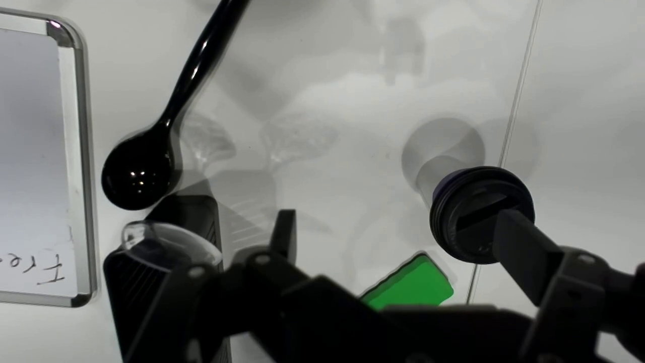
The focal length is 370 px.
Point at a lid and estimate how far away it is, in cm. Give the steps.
Position in the image: (466, 217)
Endpoints: (444, 250), (512, 173)
Size in the image = √((512 - 444)² + (250 - 173)²) = 103 px
Physical size ≈ 7.6 cm
Distance from the camera = focal length × physical size / size in the image = 370 × 7.6 / 103 = 27.3 cm
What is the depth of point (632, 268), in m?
0.428
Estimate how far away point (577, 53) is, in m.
0.343
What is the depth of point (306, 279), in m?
0.099
